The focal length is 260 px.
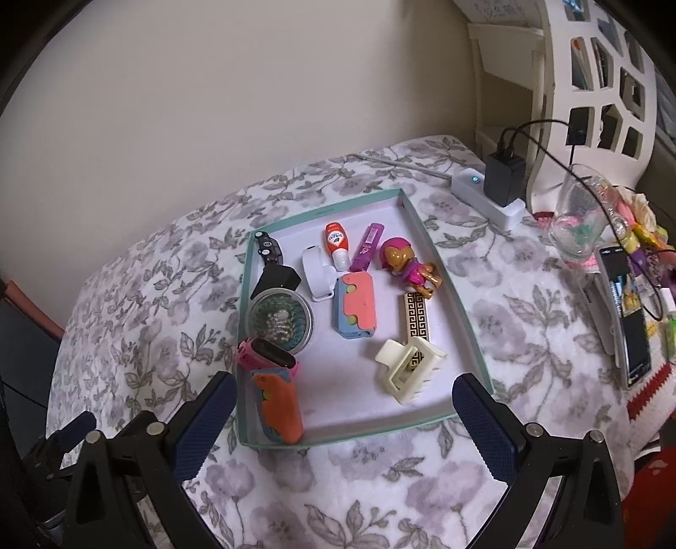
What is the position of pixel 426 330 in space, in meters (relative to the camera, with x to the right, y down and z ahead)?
(0.078, 0.031, 0.235)

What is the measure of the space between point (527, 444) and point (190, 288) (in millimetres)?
455

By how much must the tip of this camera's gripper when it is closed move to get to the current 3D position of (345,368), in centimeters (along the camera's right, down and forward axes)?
(0.2, 3.3, 12.1)

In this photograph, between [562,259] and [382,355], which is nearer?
[382,355]

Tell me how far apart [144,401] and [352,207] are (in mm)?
430

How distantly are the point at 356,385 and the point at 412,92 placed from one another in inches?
21.86

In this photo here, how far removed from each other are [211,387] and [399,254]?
222 mm

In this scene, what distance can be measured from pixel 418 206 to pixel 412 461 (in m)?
0.326

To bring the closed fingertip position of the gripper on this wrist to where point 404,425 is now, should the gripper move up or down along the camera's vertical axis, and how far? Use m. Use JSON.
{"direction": "down", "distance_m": 0.077}

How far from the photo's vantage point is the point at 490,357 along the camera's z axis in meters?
0.220

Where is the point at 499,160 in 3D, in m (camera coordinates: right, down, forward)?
(0.186, -0.163, 0.237)

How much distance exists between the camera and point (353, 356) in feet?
0.838

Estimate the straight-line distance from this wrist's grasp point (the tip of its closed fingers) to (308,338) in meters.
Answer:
0.124

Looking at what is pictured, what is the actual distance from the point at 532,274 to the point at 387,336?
0.195m

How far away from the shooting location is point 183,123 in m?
0.382

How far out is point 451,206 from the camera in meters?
0.341

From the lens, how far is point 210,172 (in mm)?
485

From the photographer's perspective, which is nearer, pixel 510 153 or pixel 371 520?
pixel 371 520

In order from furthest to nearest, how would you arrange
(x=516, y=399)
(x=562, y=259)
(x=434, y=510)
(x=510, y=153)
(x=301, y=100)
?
1. (x=301, y=100)
2. (x=562, y=259)
3. (x=510, y=153)
4. (x=516, y=399)
5. (x=434, y=510)

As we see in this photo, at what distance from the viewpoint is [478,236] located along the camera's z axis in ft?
0.985

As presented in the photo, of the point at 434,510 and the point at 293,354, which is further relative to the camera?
the point at 293,354

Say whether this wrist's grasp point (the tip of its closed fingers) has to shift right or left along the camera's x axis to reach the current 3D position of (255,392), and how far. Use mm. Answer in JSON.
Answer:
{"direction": "left", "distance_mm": 79}

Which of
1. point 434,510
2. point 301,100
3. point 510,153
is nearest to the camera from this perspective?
point 434,510

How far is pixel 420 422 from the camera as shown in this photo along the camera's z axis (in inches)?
8.03

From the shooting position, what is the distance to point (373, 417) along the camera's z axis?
0.219 meters

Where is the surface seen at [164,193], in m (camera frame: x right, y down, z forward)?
(-0.445, -0.261, 0.499)

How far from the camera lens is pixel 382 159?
43.7 centimetres
